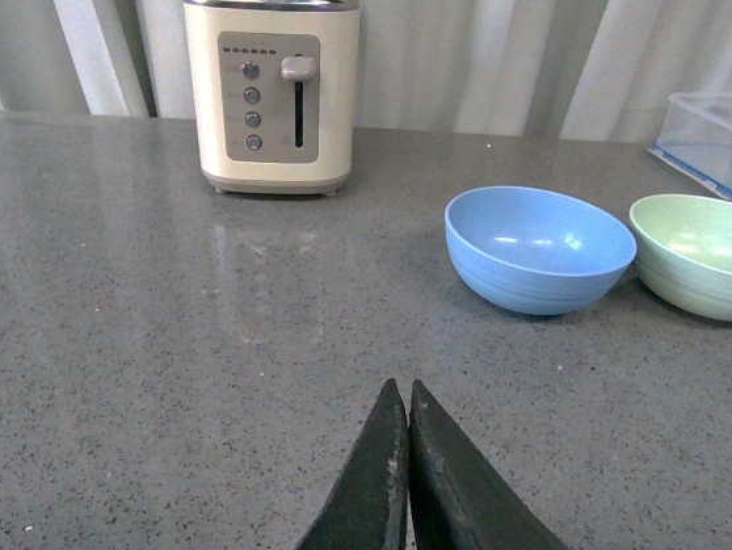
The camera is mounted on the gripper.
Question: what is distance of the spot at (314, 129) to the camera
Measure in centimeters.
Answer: approximately 47.3 cm

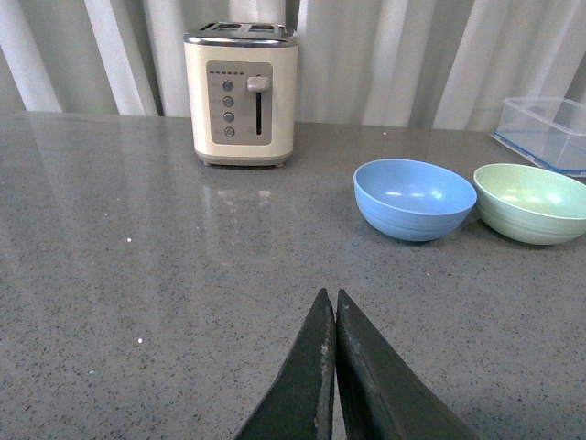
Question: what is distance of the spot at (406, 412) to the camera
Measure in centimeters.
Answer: approximately 6.0 cm

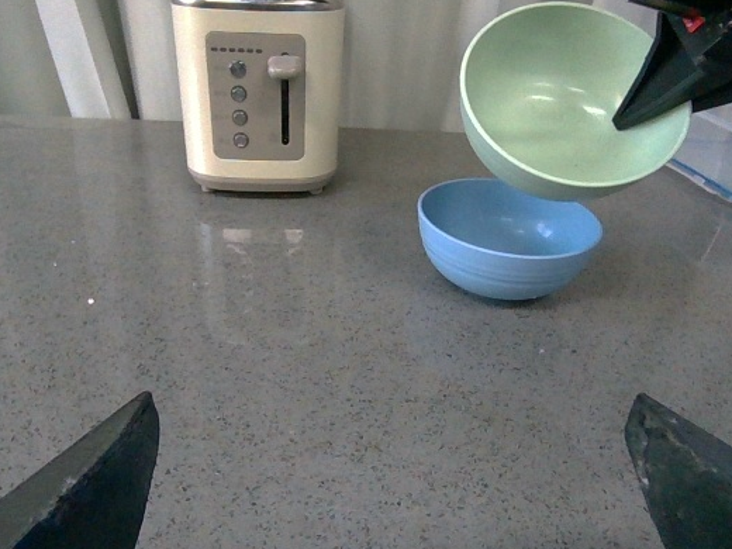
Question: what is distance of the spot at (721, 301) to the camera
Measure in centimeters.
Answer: approximately 44.9 cm

